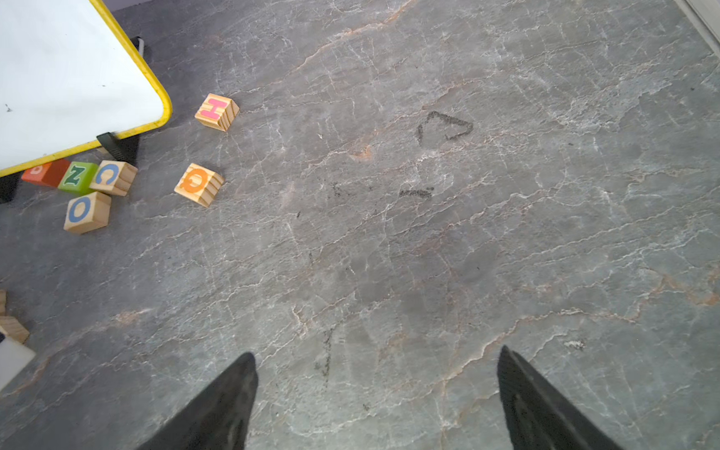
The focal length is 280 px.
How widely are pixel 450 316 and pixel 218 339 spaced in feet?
0.58

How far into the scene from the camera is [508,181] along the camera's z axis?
0.22 metres

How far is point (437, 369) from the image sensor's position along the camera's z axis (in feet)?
0.62

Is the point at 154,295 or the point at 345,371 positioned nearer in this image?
the point at 345,371

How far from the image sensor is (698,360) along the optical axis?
162 millimetres

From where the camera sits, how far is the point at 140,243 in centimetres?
27.2

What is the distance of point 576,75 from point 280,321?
1.053 ft

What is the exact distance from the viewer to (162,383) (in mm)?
228

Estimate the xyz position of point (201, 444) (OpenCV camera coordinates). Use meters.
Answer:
(-0.039, 0.050, 0.074)

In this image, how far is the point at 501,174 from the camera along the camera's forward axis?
22.1 cm

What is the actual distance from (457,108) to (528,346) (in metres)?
0.19

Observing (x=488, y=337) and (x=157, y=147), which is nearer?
(x=488, y=337)

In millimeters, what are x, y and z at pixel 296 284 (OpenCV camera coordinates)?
(-50, 44, 229)

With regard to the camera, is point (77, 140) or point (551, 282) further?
point (77, 140)

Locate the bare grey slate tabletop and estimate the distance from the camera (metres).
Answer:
[536, 183], 0.213 metres

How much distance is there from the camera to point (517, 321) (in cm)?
18.8

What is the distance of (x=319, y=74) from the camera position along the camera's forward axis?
29.4 cm

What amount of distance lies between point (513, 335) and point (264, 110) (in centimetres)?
29.2
